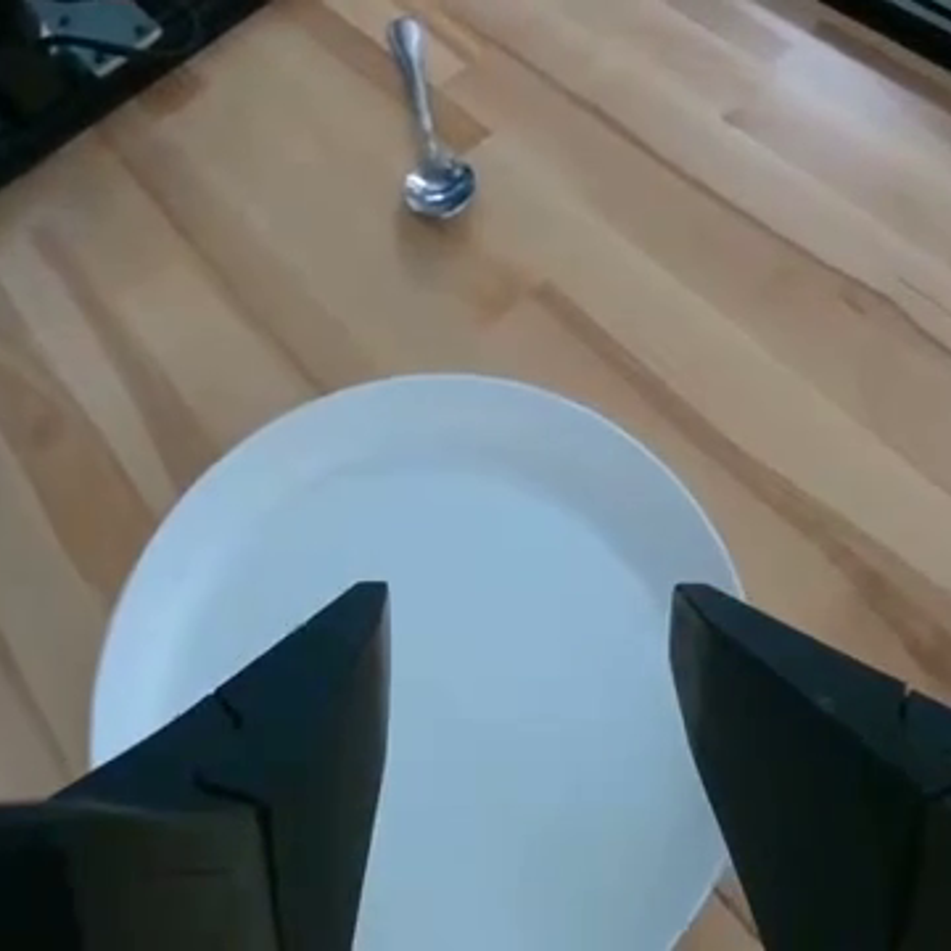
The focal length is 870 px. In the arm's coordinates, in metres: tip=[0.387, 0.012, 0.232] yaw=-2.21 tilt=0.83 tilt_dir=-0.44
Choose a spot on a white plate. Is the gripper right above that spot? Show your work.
White plate: at (455, 487)
Going straight down, the gripper lands at: (640, 799)
Offset right in the image ≈ -0.071 m
Offset up in the image ≈ 0.134 m
Image right, in the arm's axes = (cos(yaw), sin(yaw)) = (cos(-2.21), sin(-2.21)) = (-0.597, -0.803)
Image up, in the arm's axes = (-sin(yaw), cos(yaw)) = (0.803, -0.597)
Move = offset right × image right + offset up × image up = -0.071 × (-0.597, -0.803) + 0.134 × (0.803, -0.597) = (0.150, -0.023) m
Goal = tip + move = (0.387, 0.012) + (0.150, -0.023) = (0.537, -0.011) m
Length of the move = √(0.150² + (-0.023)²) = 0.152 m
Lined up (within 0.02 m)? 0.152 ≥ 0.02, so no
